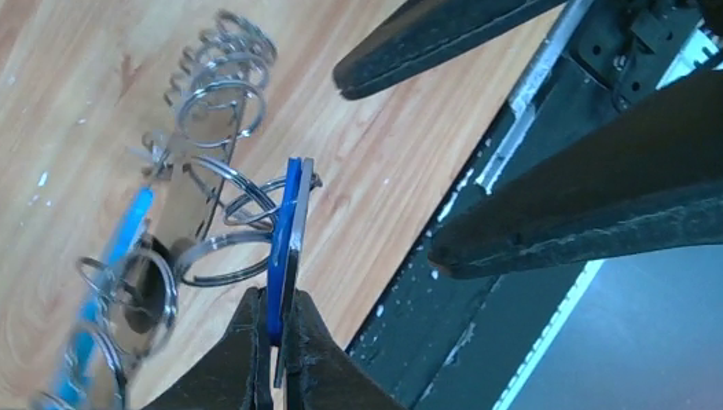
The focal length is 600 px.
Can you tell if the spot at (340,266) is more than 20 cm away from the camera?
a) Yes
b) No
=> a
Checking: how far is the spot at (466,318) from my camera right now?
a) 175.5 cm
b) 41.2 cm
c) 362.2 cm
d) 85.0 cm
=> b
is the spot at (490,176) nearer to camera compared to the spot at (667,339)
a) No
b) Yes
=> b
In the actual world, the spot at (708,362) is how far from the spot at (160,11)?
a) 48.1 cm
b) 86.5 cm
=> a
